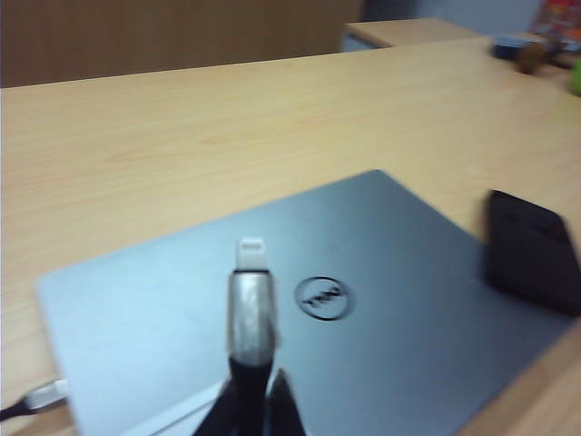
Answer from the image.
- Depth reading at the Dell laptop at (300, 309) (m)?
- 0.285 m
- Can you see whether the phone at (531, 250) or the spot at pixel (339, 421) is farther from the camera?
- The phone at (531, 250)
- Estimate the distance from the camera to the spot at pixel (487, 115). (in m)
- 0.651 m
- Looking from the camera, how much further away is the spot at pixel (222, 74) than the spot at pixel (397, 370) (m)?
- 0.391 m
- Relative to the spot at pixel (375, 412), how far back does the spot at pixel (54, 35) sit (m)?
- 1.277 m
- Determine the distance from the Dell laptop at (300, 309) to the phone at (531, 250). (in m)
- 0.217 m
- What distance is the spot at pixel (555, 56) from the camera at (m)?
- 0.945 m
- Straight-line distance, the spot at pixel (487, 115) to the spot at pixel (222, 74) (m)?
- 0.420 m
